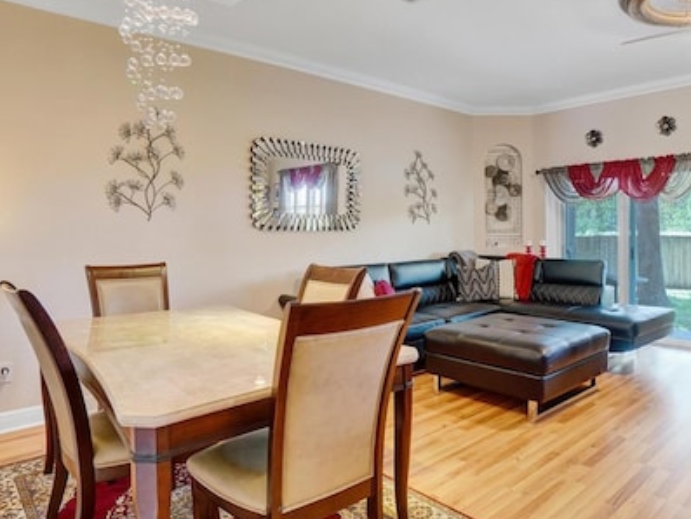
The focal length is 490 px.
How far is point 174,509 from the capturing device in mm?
2402

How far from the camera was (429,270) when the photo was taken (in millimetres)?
5257

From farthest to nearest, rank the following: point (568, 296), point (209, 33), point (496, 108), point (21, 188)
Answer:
point (496, 108) > point (568, 296) > point (209, 33) > point (21, 188)

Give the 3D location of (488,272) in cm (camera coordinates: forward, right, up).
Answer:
(537, 160, -14)

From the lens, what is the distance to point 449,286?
17.9ft

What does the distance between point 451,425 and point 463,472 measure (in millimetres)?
606

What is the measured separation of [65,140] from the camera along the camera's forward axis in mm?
3449

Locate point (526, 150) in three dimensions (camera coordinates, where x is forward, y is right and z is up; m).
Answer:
(6.18, 2.37, 1.42)

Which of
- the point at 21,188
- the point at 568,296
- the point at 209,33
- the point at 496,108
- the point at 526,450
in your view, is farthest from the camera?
the point at 496,108

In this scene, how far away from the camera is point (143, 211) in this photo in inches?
148

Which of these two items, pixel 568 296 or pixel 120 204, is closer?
pixel 120 204

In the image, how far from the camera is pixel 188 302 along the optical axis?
401 centimetres

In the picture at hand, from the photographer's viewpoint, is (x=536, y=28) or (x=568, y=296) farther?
(x=568, y=296)

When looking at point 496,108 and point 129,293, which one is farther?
point 496,108

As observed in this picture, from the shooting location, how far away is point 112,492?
258cm

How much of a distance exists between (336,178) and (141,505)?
382 centimetres

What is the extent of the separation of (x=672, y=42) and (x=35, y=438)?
554cm

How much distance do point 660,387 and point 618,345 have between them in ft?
1.50

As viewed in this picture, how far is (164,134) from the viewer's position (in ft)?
12.6

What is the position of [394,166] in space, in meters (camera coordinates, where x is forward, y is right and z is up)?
(5.44, 0.56, 1.04)

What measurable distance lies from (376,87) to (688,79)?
3.24 meters

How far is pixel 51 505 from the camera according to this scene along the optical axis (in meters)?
2.14

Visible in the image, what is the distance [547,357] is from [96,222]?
3178 millimetres
